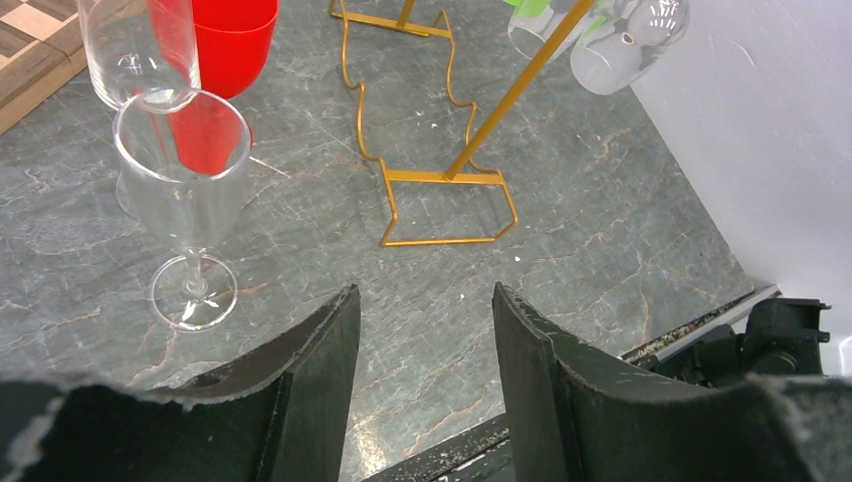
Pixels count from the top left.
In gripper-forward terms, how far away is the stem @ (196, 285) from the tips?
Answer: 12.2 centimeters.
distance from camera to the chessboard @ (42, 54)?
Answer: 36.5 centimeters.
how much do we shift the wrist sideways to center the fingers on the chessboard @ (42, 54)
Answer: 32.6 centimeters to the left.
Does the stem @ (196, 285) appear on the left or right relative to the tool tip?
Answer: Left.
